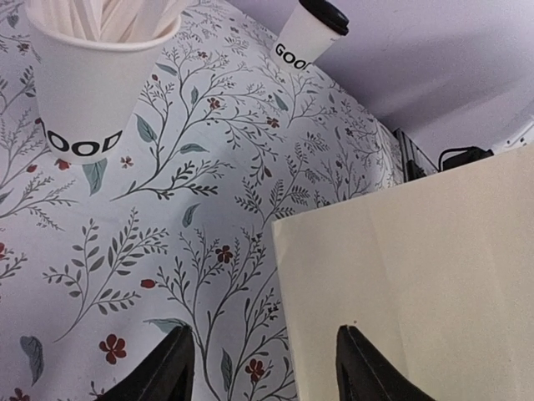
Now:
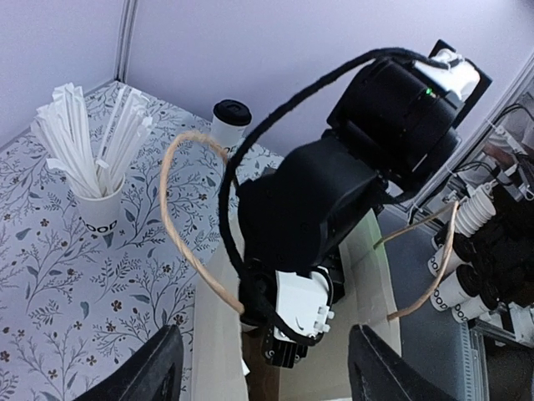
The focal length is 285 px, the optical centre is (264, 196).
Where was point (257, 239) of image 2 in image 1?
moved
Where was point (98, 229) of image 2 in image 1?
[74, 147]
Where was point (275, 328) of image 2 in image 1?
moved
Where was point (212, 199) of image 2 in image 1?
[287, 129]
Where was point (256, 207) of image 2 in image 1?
moved
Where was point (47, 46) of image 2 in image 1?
out of view
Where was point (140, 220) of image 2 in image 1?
[167, 143]
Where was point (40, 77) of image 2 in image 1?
out of view
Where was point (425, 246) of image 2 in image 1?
hidden
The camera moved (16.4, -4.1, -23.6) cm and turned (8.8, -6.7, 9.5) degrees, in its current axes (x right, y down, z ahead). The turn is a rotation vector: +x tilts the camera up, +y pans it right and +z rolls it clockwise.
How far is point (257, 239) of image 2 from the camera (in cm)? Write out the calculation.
In image 1: it moved, so can't triangulate
Depth ≈ 16.6 cm
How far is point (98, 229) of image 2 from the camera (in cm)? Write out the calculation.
In image 1: (74, 147)
Lens distortion: too large to triangulate
Depth ≈ 40.4 cm
